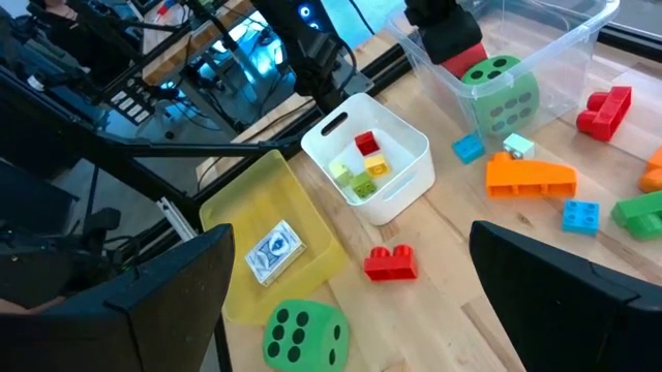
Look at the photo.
**How long do you think the red block at (598, 119) is (cm)? Roughly is fine. Just the number.**
7

